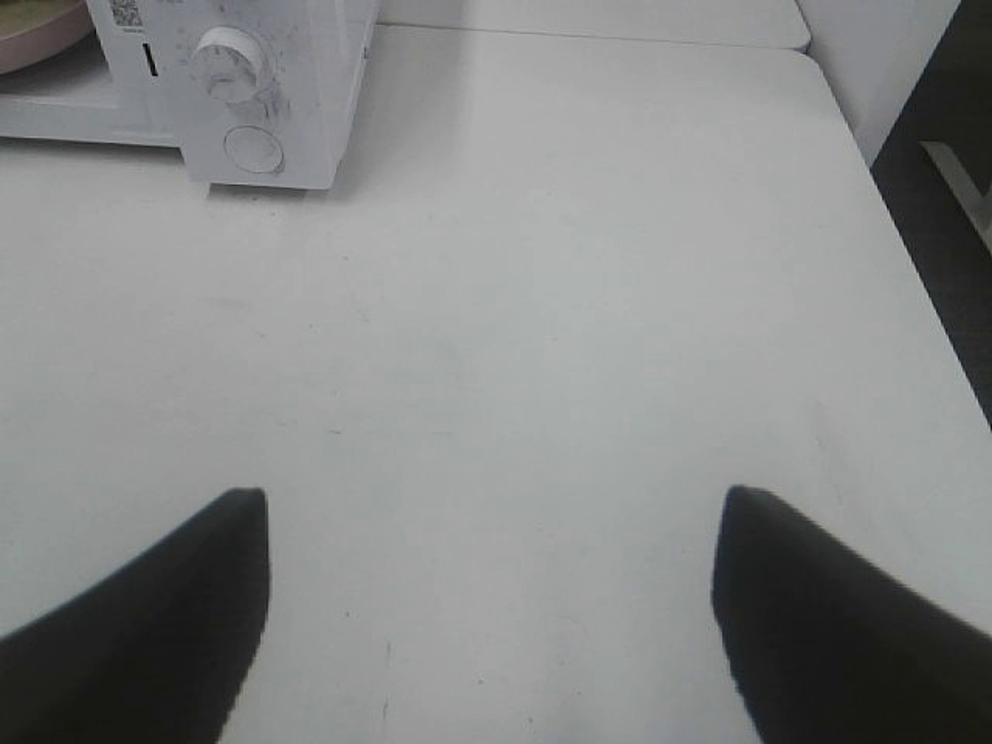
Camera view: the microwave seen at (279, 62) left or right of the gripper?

For the microwave seen at (279, 62), it's left.

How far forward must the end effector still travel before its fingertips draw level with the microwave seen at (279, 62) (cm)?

About 36.7 cm along the axis.

